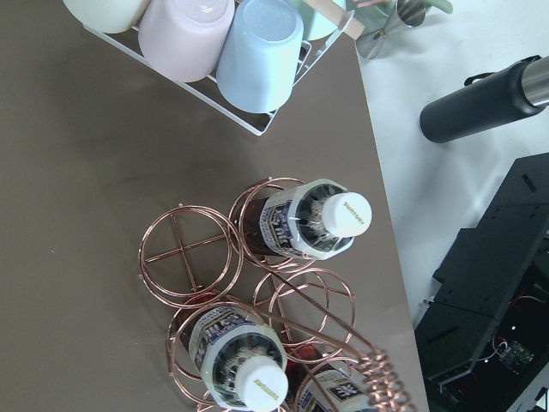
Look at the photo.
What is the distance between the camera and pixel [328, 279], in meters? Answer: 0.496 m
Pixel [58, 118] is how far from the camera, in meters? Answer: 0.418 m
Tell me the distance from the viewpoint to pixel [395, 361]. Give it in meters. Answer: 0.513 m
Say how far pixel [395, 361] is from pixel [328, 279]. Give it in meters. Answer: 0.141 m
